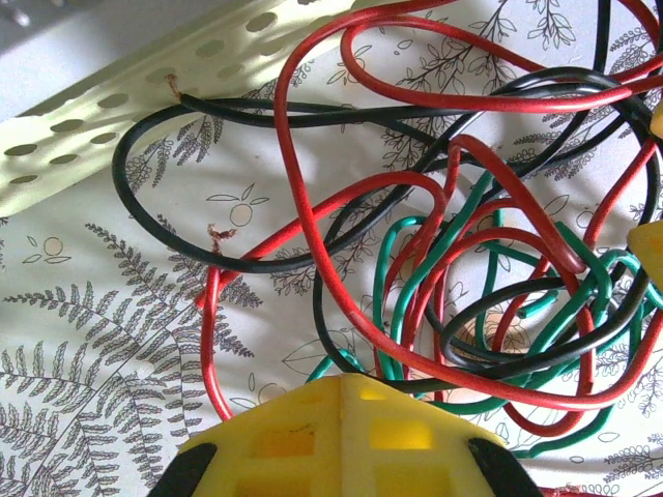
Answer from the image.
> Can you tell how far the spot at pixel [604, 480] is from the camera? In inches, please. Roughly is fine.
5 in
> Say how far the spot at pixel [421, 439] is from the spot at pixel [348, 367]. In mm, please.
61 mm
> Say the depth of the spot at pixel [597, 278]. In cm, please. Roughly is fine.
9 cm
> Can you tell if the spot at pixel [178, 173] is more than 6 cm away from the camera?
yep
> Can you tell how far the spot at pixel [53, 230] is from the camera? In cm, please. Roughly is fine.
15 cm
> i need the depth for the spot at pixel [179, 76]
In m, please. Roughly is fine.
0.11 m
